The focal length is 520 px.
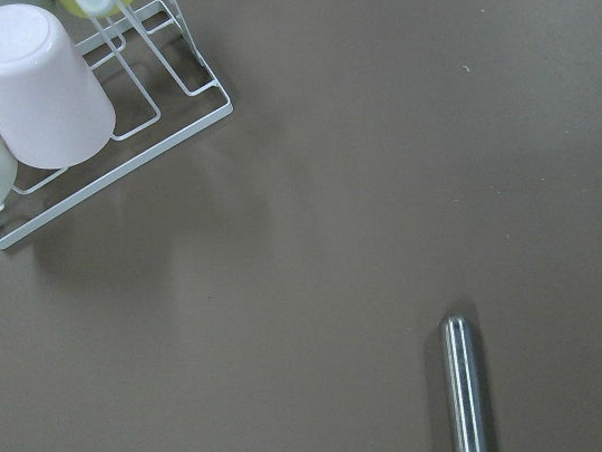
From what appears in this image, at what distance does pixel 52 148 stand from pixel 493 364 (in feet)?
1.123

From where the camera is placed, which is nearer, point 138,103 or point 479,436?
point 479,436

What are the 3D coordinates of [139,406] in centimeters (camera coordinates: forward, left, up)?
(38.8, 11.9, -13.4)

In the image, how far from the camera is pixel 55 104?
31.8 cm

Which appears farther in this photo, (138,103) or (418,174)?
(138,103)

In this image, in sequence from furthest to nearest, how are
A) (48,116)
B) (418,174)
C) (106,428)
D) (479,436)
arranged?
(418,174) > (106,428) > (479,436) > (48,116)

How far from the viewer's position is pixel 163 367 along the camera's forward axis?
0.395 metres

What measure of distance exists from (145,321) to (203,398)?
0.075 meters

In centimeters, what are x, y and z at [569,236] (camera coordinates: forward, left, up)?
(40.5, -21.2, -0.8)

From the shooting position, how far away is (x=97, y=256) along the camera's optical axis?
1.388ft

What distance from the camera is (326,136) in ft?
1.448

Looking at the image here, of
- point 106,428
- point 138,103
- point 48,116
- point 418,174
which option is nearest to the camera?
point 48,116

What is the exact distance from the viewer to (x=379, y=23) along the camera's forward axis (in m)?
0.470

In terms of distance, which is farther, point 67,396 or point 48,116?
point 67,396

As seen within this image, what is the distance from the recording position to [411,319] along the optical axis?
1.294 ft

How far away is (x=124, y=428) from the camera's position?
38.5 cm

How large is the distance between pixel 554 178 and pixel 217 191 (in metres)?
0.277

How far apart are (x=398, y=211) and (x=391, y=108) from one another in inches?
3.67

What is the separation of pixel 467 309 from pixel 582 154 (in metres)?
0.165

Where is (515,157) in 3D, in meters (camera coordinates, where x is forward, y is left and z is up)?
(0.426, -0.178, 0.057)

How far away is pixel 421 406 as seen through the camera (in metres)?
0.377

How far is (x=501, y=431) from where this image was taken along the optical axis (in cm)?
36.9

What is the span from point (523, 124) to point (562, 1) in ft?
0.439
